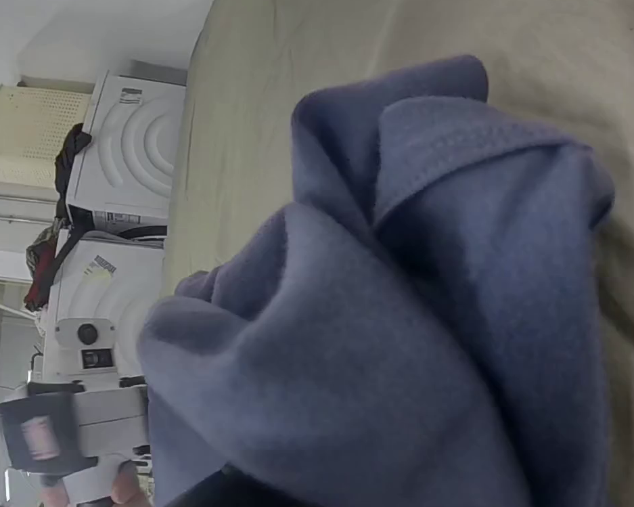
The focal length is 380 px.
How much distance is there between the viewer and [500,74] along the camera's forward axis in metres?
0.079

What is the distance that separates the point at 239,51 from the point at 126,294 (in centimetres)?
87.4

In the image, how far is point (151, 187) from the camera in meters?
1.139

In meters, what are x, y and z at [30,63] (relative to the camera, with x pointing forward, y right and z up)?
(1.171, -1.153, 0.818)

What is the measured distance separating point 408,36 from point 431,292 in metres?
0.089

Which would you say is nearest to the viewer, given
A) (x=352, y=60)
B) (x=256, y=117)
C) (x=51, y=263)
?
(x=352, y=60)

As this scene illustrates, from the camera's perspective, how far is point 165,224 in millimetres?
1170

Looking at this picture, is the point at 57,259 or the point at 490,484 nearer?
the point at 490,484

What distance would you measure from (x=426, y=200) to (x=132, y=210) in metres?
1.185

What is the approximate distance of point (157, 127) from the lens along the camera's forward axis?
1205mm

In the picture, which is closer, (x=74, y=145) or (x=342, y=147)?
(x=342, y=147)

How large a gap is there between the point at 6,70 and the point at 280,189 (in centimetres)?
178.0

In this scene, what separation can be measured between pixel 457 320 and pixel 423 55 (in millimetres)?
81

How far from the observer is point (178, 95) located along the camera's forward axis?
50.30 inches

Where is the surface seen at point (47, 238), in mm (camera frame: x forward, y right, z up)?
(1087, -908, 64)

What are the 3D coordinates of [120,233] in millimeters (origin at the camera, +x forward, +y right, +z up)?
(1160, -648, 72)

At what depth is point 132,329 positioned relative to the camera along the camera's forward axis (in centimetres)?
100.3

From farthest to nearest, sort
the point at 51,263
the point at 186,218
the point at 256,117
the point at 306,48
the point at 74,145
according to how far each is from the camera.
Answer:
the point at 74,145 > the point at 51,263 > the point at 186,218 > the point at 256,117 > the point at 306,48

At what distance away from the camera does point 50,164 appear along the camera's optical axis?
119.4 centimetres

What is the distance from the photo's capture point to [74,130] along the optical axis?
1.093 m

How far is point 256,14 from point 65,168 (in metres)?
1.088

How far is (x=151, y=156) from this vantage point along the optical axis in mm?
1165

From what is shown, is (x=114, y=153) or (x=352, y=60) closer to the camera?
(x=352, y=60)
